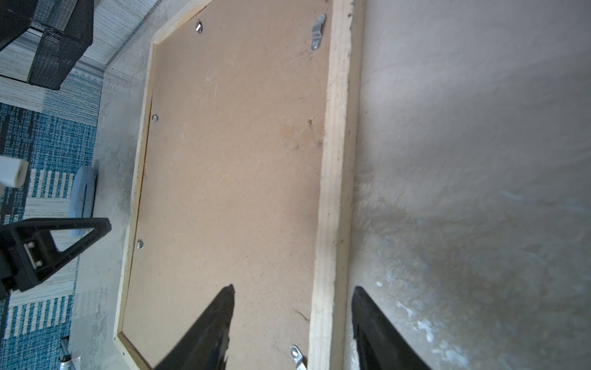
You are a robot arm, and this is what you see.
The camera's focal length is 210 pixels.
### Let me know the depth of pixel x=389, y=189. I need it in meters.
0.123 m

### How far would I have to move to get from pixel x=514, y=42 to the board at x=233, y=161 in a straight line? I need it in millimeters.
196 mm

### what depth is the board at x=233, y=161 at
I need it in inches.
7.9 in

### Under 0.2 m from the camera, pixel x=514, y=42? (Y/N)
Y

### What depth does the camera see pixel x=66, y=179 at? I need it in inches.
23.3 in

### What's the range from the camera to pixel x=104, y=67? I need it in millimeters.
636 mm

